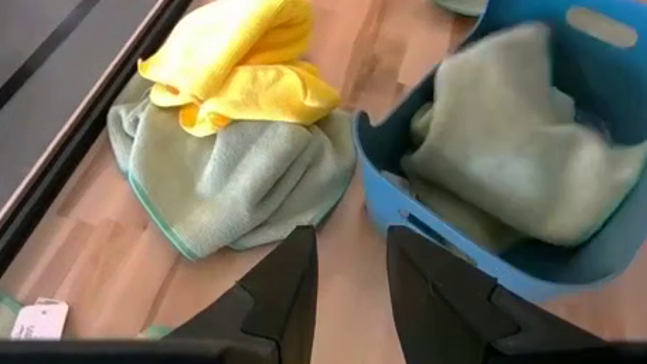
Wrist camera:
(1) Which is farther from the gripper's fingertips, the bright yellow microfiber towel @ (x=227, y=70) or the teal basket @ (x=639, y=63)? Answer in JSON.
Solution: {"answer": "teal basket"}
(2) Would the gripper's fingertips need to travel 10 cm or less in a straight line to reach the pale green towel @ (x=507, y=155)? Answer in JSON.
Solution: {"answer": false}
